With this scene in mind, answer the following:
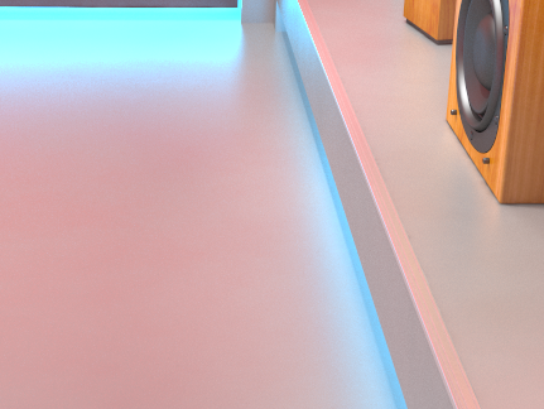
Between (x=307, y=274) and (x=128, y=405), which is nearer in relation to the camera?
(x=128, y=405)

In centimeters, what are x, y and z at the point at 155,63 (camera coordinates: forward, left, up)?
(306, 32, 39)

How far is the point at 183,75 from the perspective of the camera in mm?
2971

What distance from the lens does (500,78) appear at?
1.62m

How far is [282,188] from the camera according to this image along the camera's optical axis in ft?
7.54

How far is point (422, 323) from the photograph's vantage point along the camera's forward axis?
1.32 m

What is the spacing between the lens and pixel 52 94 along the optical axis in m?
2.80

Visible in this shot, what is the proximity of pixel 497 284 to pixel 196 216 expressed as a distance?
0.86m

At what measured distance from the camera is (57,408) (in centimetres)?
157

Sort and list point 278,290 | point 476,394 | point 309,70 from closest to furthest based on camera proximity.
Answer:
1. point 476,394
2. point 278,290
3. point 309,70

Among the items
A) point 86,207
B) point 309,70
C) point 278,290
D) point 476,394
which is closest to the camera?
point 476,394

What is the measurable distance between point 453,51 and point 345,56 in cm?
44

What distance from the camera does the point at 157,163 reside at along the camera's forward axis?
94.6 inches

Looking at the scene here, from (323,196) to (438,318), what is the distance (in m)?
0.96

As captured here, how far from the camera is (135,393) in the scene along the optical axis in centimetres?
161

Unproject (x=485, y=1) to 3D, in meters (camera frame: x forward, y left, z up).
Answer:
(1.73, -0.33, 0.31)

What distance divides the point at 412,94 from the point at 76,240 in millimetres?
678

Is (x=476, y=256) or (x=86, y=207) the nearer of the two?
(x=476, y=256)

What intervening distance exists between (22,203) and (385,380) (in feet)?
2.90

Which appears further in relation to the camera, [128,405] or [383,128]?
[383,128]

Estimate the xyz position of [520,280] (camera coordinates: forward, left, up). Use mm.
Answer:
(1425, -312, -95)

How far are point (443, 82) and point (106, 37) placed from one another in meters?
1.42

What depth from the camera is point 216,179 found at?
233 centimetres
